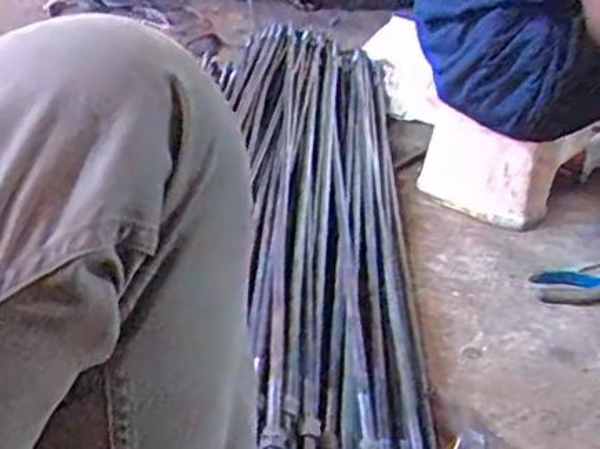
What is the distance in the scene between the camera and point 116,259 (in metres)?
0.300

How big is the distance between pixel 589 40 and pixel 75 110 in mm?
857

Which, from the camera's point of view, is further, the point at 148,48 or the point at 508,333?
the point at 508,333

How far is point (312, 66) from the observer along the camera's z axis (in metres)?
1.535

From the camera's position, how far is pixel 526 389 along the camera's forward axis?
86.6 centimetres

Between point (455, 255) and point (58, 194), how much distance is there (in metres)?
0.853

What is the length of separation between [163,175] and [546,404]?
664 millimetres

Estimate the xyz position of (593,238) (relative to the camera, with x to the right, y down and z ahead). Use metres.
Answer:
(0.437, 0.022, 1.137)

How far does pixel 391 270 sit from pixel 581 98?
0.396 m

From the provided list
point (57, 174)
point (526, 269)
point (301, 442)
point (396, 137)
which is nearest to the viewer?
point (57, 174)

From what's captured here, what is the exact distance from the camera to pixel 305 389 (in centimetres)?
68.6

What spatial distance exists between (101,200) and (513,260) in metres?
0.871

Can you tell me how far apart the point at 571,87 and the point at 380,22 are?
881mm

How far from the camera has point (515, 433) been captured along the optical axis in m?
0.811

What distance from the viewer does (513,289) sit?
3.340ft

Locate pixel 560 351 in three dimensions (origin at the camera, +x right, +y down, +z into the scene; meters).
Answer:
(0.317, 0.155, 0.931)

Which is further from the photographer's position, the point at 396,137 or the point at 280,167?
the point at 396,137

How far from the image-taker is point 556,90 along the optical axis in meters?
1.084

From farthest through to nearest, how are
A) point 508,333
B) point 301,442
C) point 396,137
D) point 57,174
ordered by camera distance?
point 396,137 → point 508,333 → point 301,442 → point 57,174

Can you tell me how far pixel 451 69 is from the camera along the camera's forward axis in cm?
110.7

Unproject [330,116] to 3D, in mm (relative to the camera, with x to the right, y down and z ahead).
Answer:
(52, -186, 1319)

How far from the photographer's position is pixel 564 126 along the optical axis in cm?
116.5

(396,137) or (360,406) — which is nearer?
(360,406)
